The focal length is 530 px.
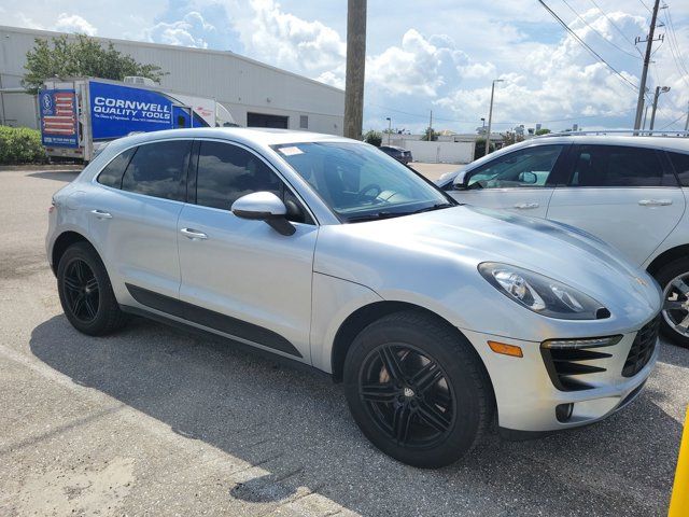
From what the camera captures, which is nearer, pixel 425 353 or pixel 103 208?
pixel 425 353

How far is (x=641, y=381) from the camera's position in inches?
102

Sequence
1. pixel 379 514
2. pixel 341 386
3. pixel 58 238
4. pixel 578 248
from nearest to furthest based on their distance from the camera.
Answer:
pixel 379 514 < pixel 578 248 < pixel 341 386 < pixel 58 238

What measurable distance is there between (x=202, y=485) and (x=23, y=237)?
7.03 metres

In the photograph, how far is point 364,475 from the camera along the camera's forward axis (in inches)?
103

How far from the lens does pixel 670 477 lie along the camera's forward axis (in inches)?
105

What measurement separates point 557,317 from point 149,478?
81.0 inches

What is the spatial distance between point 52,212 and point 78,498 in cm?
283

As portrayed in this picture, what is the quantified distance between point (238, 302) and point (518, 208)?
9.98 ft

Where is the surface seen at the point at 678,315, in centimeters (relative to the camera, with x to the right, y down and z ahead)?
(277, 47, 439)

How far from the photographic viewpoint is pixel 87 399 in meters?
3.32

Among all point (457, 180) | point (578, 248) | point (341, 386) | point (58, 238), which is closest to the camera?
point (578, 248)

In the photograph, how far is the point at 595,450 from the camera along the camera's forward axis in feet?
9.46

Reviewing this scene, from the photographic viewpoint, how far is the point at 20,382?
3529 mm

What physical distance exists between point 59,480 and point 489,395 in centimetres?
207

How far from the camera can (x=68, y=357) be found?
3938 mm

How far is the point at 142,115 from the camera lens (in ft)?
59.5

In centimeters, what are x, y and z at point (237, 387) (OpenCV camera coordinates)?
(-71, 86, 352)

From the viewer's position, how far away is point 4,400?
3.28 meters

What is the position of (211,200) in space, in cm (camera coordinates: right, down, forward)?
(-87, -38, 346)

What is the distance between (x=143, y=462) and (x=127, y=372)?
1162 mm

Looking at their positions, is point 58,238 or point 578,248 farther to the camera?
point 58,238

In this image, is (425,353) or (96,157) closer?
(425,353)
